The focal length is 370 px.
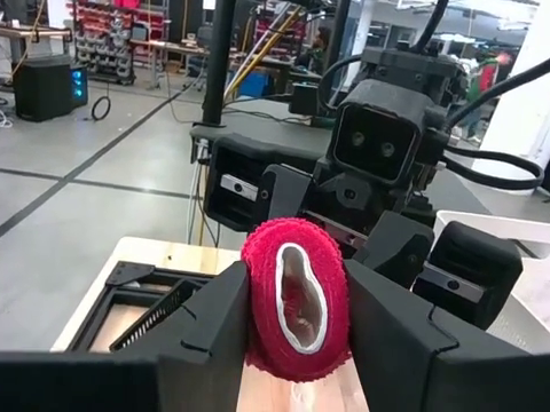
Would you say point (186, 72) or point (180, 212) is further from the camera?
point (186, 72)

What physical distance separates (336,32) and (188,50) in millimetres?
5373

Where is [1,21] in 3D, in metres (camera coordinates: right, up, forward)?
(-2.764, 1.870, 3.634)

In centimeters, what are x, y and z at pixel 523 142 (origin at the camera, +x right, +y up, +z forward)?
(249.2, 63.9, 378.7)

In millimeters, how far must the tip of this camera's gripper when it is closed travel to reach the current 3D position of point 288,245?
13

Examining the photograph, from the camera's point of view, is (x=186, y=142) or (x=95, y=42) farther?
(x=95, y=42)

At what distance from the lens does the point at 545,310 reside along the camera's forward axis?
52.4 centimetres

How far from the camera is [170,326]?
0.066 meters

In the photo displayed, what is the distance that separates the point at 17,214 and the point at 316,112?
6.728 ft

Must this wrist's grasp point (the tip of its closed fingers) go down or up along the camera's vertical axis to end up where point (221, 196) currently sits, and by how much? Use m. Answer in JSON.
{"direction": "up", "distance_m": 0.027}

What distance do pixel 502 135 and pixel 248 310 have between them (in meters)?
4.537

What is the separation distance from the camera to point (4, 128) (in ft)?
11.452

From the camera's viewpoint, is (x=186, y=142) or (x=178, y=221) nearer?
(x=178, y=221)

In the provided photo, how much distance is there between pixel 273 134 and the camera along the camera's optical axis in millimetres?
959

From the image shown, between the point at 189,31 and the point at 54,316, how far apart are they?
5.130 metres

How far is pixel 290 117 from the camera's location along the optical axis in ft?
3.809

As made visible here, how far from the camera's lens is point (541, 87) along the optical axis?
3.608 meters

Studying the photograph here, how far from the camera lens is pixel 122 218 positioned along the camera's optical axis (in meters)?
2.381

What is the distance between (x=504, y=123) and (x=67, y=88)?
4.709 m

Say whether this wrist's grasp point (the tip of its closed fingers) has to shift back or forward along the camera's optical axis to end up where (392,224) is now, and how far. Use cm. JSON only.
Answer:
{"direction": "forward", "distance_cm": 8.8}

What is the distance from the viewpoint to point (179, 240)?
7.387 feet

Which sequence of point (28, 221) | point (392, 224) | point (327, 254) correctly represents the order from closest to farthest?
point (327, 254), point (392, 224), point (28, 221)

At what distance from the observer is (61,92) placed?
3985 mm

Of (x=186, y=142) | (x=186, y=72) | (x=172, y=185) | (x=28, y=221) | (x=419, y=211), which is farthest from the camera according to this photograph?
(x=186, y=72)

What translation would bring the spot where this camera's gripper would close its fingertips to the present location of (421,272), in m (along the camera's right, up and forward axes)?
(0.075, -0.017, 0.099)

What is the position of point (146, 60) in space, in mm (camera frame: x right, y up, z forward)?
(-2060, 2327, 5838)

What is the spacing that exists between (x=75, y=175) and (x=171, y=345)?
316.1 cm
